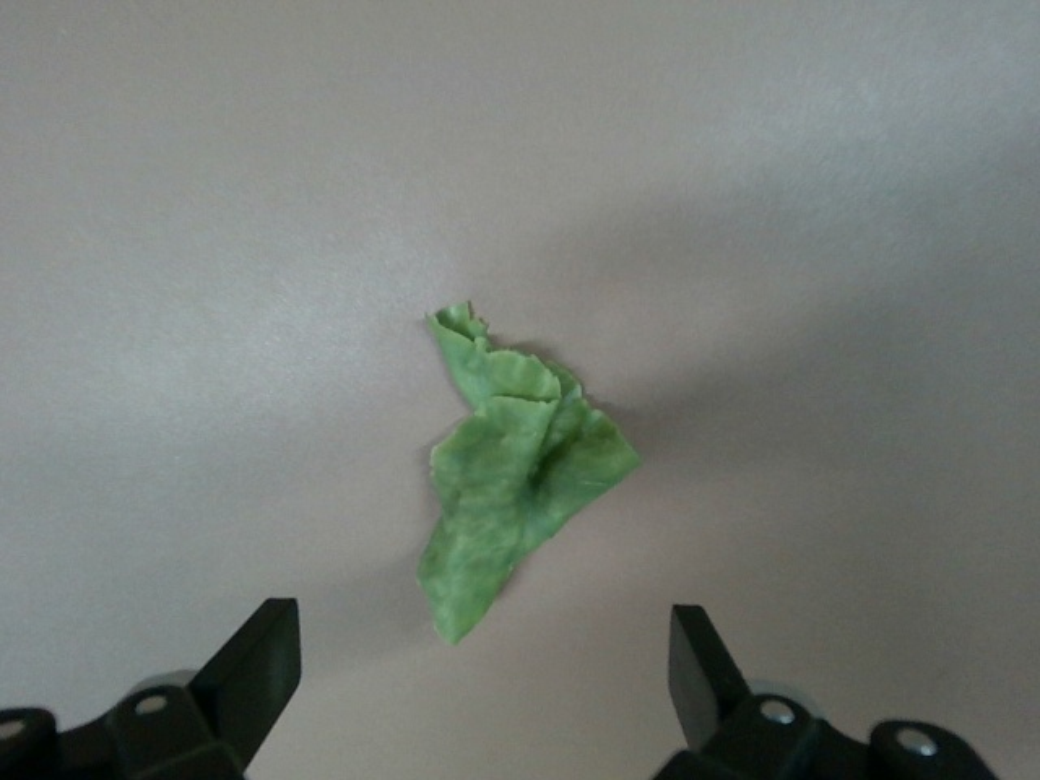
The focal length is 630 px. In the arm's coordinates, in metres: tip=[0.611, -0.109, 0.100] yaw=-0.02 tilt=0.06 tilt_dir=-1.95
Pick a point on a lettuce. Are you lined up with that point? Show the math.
Lettuce: at (515, 470)
Where the gripper would land: (503, 527)
Offset right in the image ≈ 0.005 m
Offset up in the image ≈ 0.022 m
Image right, in the arm's axes = (cos(yaw), sin(yaw)) = (cos(-0.02), sin(-0.02)) = (1.000, -0.020)
Image up, in the arm's axes = (-sin(yaw), cos(yaw)) = (0.020, 1.000)
Move = offset right * image right + offset up * image up = 0.005 * (1.000, -0.020) + 0.022 * (0.020, 1.000) = (0.005, 0.022) m
Goal = tip + move = (0.611, -0.109) + (0.005, 0.022) = (0.616, -0.087) m
Length of the move = sqrt(0.005^2 + 0.022^2) = 0.023 m
Lined up (within 0.02 m)? 0.023 >= 0.02, so no
